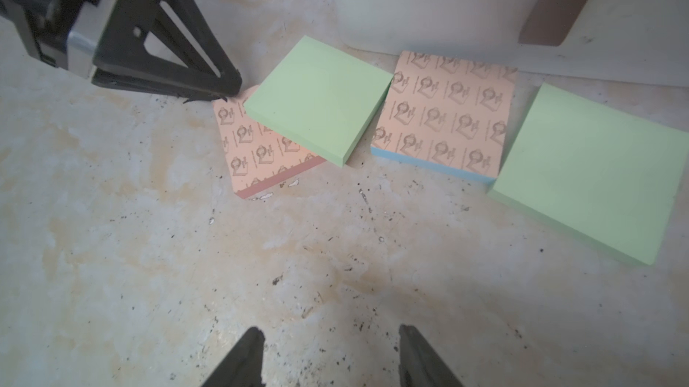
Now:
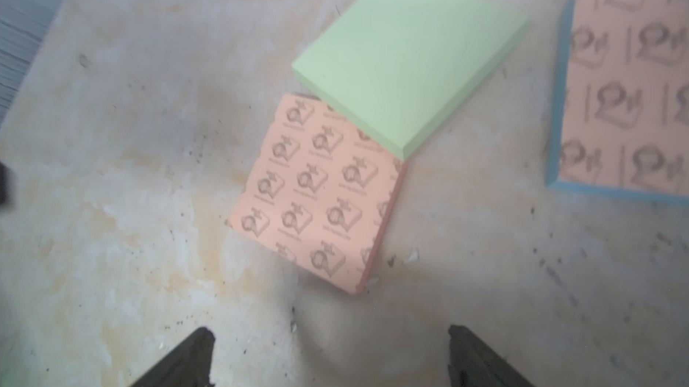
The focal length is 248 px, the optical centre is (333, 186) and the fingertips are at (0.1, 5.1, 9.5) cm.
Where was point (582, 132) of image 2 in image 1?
[386, 124]
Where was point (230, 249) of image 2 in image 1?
[175, 169]
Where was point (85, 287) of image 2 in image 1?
[39, 189]
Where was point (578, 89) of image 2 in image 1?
[390, 102]
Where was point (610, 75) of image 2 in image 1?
[404, 98]
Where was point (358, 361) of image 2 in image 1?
[248, 241]
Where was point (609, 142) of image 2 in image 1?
[396, 130]
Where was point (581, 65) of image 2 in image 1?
[394, 91]
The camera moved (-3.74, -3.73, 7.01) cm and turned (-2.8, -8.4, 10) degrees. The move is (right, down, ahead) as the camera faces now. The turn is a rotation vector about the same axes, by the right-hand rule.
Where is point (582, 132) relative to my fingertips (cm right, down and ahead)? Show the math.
In image 1: (386, 124)
Lens distortion: small
With the camera's turn undone = (386, 124) rotated by (2.8, 8.4, -10) degrees = (413, 96)
Parallax in x = 413 - 582 = -169 px
Pixels from centre = 413 - 333 = 80 px
Depth = (focal length * move right - pixels from centre * move ahead) / parallax = (248 * (-3.74) - 80 * 7.01) / (-169) = (-927.52 - 560.8) / (-169) = -1488.32 / (-169) = 8.8 cm
Right of the camera = (x - centre x) * depth / focal length = (582 - 333) * 8.8 / 248 = 8.8 cm
Down from the camera = (y - centre y) * depth / focal length = (132 - 186) * 8.8 / 248 = -1.9 cm
From the fingertips = (right, down, depth) - fingertips = (8.8, -1.9, 8.8) - (0.1, 5.1, 9.5) = (8.7, -7.0, -0.7) cm
Between the fingers? no
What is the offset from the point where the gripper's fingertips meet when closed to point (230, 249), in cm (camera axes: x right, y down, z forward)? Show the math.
In image 1: (175, 169)
Lens distortion: small, but non-square pixels can throw off triangulation
Estimated depth ~ 14.3 cm
Right of the camera ~ -5.9 cm
Down from the camera ~ 3.4 cm
From the fingertips = (right, down, depth) - fingertips = (-5.9, 3.4, 14.3) - (0.1, 5.1, 9.5) = (-6.0, -1.7, 4.8) cm
Between the fingers? no
